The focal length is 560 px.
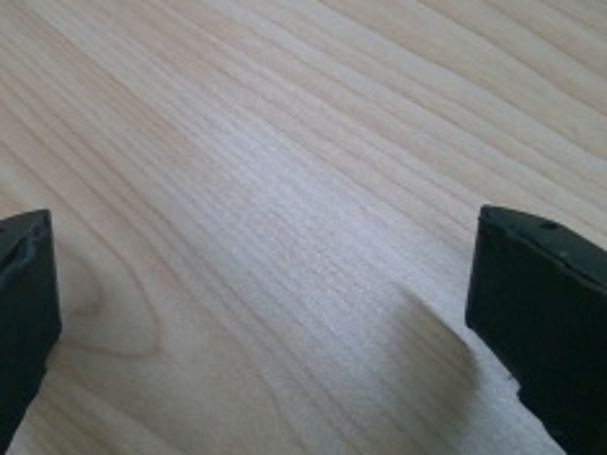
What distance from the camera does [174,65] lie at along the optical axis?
5.21 inches

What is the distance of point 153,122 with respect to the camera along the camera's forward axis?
12.4cm

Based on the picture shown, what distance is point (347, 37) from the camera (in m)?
0.15

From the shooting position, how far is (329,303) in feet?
0.37

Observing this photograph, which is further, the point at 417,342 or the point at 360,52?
the point at 360,52

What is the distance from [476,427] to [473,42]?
0.10 m

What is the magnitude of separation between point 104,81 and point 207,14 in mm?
34

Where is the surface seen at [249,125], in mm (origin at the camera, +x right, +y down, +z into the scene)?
(-13, -24, 128)

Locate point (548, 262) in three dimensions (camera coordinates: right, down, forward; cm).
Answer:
(3.1, 0.4, 7.9)

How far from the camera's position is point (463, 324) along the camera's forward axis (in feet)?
0.38

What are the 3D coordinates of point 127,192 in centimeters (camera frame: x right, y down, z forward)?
(-3.7, -0.7, 11.4)

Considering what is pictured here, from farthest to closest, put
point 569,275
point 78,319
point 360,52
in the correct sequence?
1. point 360,52
2. point 78,319
3. point 569,275

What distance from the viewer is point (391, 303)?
0.376 ft

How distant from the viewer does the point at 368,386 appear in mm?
106

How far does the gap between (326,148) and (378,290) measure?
35 mm

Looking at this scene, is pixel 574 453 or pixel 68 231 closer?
pixel 574 453

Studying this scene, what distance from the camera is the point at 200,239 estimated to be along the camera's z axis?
0.370 ft

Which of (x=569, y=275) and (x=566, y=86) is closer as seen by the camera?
(x=569, y=275)

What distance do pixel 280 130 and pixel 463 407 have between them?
0.07 metres

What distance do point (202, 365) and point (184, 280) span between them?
1.7cm

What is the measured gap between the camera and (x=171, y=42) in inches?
5.35

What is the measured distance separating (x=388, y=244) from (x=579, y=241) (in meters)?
0.04

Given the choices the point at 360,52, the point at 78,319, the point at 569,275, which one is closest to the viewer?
the point at 569,275
